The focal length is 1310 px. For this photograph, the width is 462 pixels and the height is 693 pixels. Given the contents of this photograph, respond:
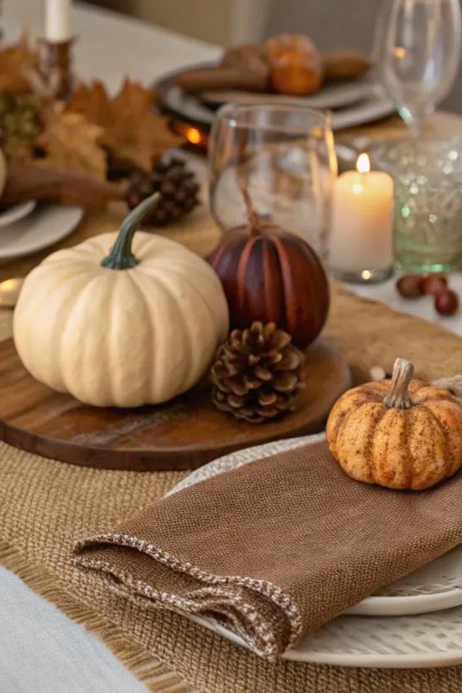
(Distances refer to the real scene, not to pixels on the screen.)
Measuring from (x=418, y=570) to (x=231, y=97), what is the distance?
0.86 metres

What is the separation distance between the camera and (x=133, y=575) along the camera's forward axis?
0.65 meters

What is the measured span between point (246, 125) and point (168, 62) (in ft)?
2.59

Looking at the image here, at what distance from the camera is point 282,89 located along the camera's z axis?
147 cm

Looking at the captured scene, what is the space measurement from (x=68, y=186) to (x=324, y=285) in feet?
1.18

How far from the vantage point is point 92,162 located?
1245 mm

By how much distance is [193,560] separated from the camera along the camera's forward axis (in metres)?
0.63

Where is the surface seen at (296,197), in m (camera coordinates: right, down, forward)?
(0.05, -0.12, 1.05)

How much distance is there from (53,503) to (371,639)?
225mm

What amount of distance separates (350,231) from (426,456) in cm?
42

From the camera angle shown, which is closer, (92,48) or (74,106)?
(74,106)

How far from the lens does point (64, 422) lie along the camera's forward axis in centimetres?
84

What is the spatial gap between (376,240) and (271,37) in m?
0.99

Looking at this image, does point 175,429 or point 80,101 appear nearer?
point 175,429

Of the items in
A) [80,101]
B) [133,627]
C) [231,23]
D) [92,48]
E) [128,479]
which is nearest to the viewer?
[133,627]

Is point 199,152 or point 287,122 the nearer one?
point 287,122

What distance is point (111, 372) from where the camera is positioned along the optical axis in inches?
32.4

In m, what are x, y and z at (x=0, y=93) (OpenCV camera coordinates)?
(-0.23, -0.25, 1.27)

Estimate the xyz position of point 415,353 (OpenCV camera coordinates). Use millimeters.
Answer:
(135, 5, 962)

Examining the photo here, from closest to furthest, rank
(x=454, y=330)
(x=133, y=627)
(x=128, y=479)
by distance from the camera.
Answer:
(x=133, y=627) < (x=128, y=479) < (x=454, y=330)

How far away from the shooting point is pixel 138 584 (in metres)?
0.64

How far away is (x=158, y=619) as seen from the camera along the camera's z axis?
2.17 ft

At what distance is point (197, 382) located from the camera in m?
0.86
